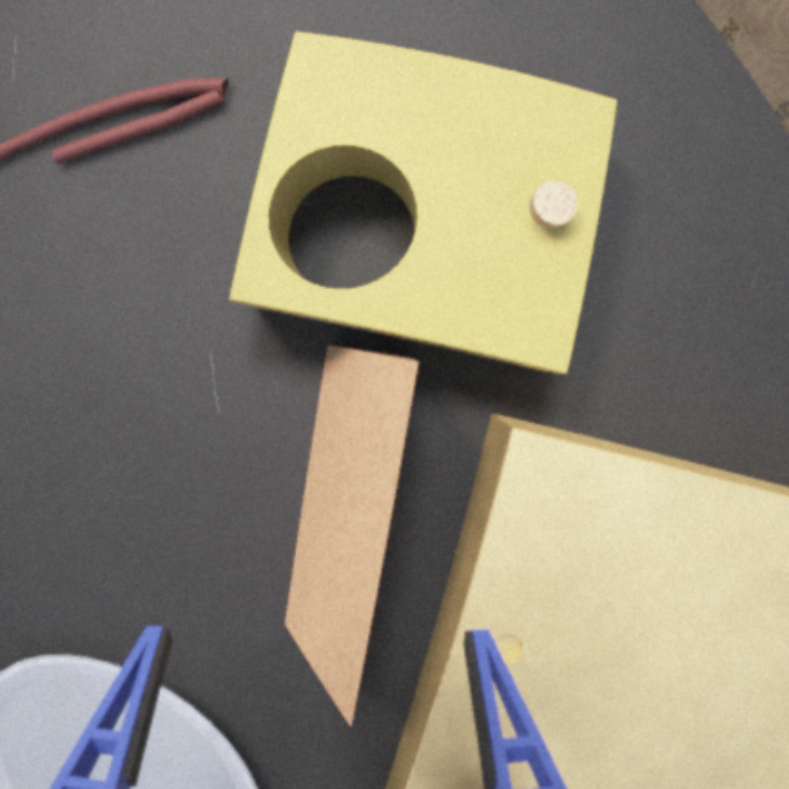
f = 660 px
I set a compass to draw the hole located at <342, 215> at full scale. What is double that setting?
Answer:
about 0.04m
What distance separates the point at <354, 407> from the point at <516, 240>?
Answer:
about 0.07m
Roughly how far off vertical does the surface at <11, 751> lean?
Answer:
about 90°
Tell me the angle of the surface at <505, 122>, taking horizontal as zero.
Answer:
about 0°
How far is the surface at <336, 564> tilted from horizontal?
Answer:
about 64°
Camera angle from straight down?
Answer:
about 4°
